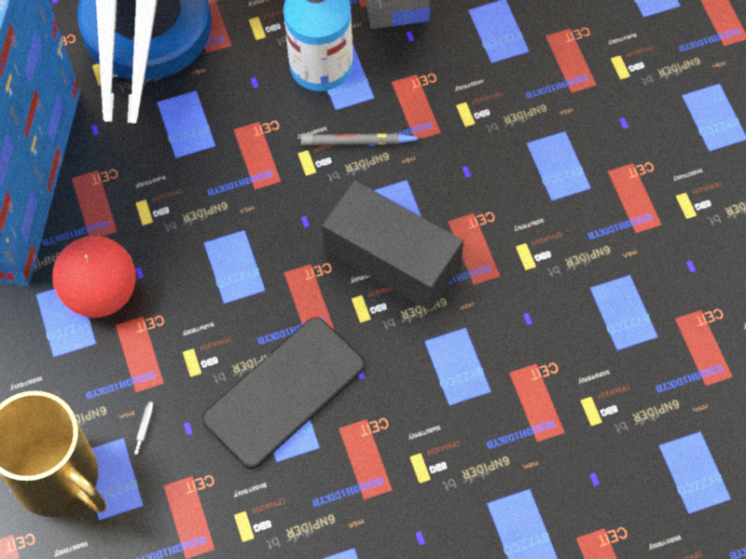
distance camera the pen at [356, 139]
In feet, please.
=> 5.5 feet.
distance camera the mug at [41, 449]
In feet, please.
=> 5.1 feet.
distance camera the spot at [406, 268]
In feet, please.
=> 5.1 feet.
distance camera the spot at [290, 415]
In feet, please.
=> 5.1 feet.
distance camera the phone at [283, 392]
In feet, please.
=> 5.1 feet.
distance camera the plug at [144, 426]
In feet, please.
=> 5.1 feet.
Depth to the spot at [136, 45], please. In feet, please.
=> 4.3 feet.
